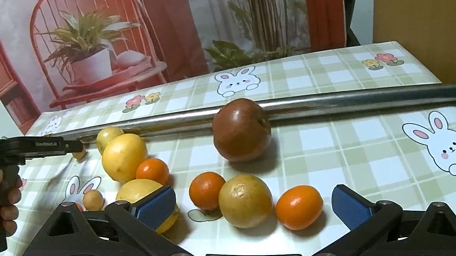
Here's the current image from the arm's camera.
estimated width of the dark red-brown fruit near (241, 130) (inches):
2.4
the dull yellow citrus near (245, 201) camera distance (inches):
7.5
nearer to lens (the dark red-brown fruit near (241, 130) / the mandarin near (299, 207)):
mandarin
